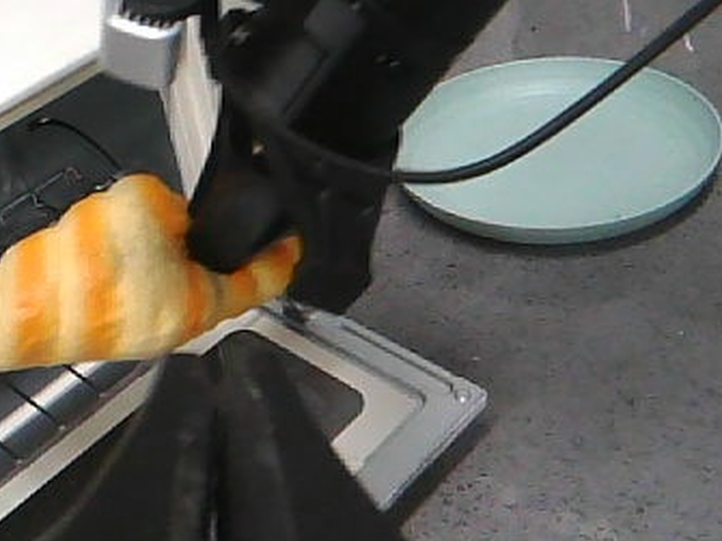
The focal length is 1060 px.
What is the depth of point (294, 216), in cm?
34.3
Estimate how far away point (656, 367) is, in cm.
51.7
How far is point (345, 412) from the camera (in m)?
0.49
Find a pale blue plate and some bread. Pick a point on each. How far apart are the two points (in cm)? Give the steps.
Pale blue plate: at (641, 154), depth ≈ 65.9 cm
Bread: at (100, 287), depth ≈ 36.3 cm
Difference in the image plane ≈ 30.3 cm
Depth difference = 65.9 - 36.3 = 29.6 cm
Total distance = √(difference in the image plane² + depth difference²) = √(30.3² + 29.6²) = 42.4 cm
